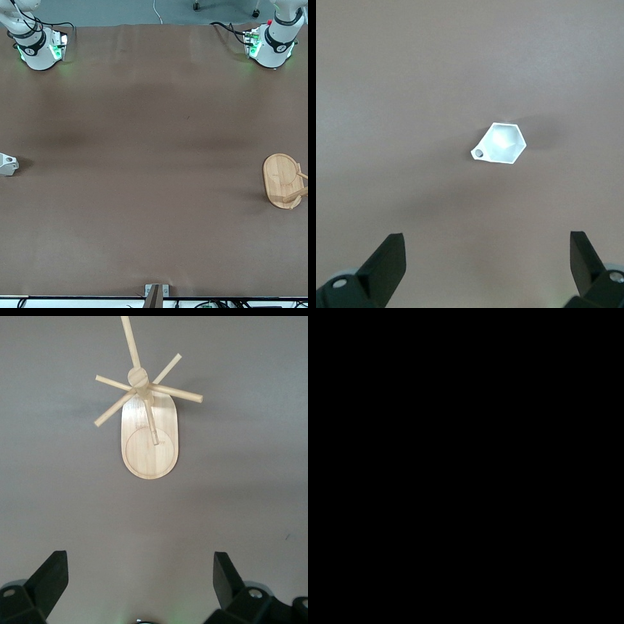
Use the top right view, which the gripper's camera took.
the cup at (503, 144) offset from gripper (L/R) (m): 0.009 to the right
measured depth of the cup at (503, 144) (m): 0.610
